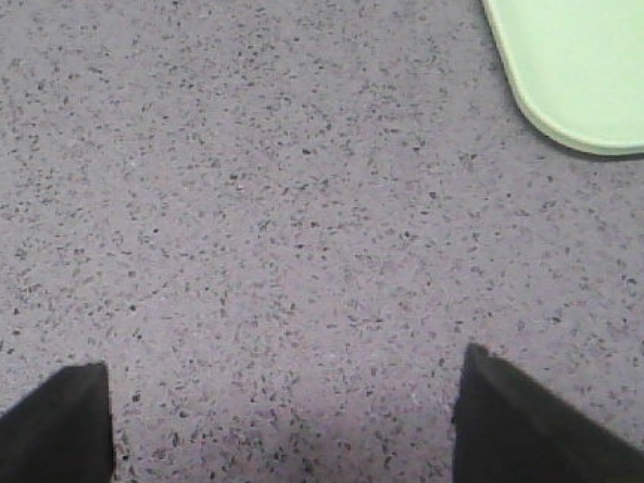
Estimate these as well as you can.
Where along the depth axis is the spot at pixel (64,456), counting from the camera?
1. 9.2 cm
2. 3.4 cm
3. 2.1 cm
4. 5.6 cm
1
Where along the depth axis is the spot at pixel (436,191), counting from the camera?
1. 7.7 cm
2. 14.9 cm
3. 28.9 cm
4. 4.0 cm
3
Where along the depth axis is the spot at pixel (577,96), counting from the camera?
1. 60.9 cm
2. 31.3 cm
2
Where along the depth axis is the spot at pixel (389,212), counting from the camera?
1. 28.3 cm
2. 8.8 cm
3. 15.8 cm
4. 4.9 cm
1
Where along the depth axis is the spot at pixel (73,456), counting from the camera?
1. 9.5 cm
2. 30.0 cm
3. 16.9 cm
1
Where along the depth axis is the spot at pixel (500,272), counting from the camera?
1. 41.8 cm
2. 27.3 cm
2
